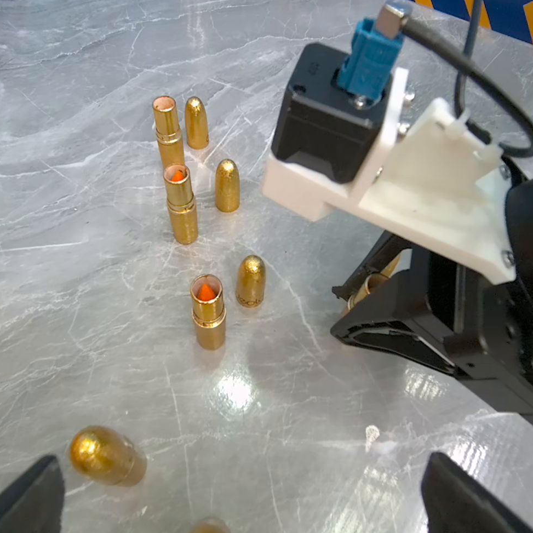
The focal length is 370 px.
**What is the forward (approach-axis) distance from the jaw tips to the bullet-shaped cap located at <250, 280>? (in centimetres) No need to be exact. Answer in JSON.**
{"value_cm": 13}

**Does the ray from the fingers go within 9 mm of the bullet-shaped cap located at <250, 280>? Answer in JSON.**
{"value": false}

